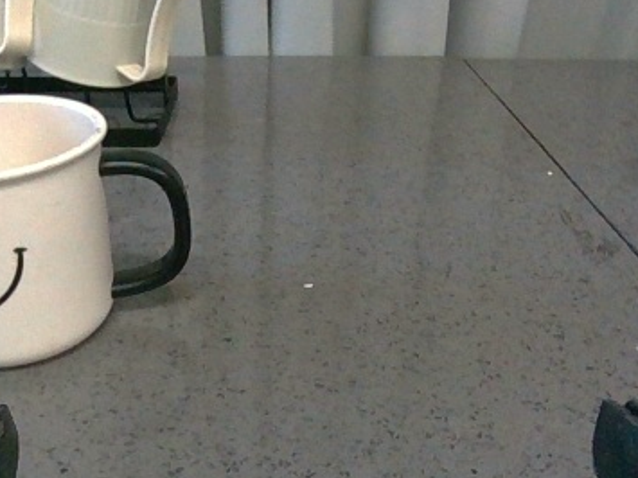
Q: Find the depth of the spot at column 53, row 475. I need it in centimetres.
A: about 22.7 centimetres
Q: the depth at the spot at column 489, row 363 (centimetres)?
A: about 29.5 centimetres
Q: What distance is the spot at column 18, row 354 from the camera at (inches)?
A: about 10.5 inches
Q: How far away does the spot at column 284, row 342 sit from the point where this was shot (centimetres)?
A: about 30.0 centimetres
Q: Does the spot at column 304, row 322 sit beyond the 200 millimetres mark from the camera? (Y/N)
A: Y
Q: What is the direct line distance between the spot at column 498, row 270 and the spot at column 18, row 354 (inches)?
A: about 8.9 inches
